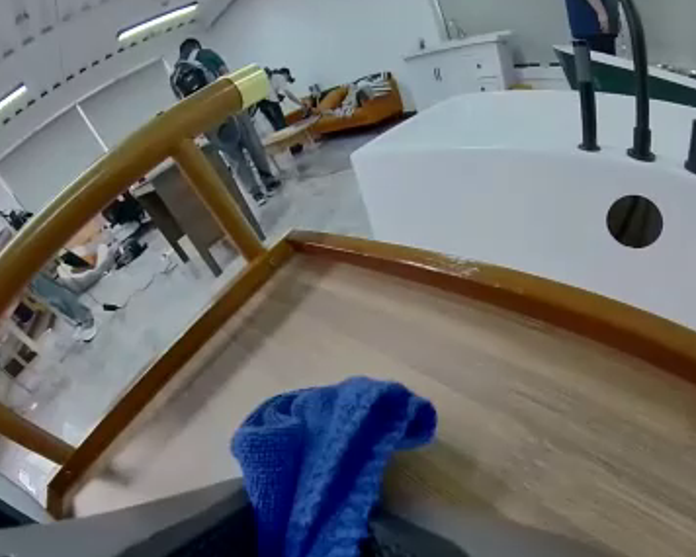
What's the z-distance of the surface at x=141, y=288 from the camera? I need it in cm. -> Maybe 235.5 centimetres.
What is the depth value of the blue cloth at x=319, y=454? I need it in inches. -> 2.8 inches from the camera.
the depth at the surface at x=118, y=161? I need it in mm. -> Around 153 millimetres.
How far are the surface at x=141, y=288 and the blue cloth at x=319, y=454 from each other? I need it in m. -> Around 2.962 metres.
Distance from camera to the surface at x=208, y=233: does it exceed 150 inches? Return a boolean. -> false
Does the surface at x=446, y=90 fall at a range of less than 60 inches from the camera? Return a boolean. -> false
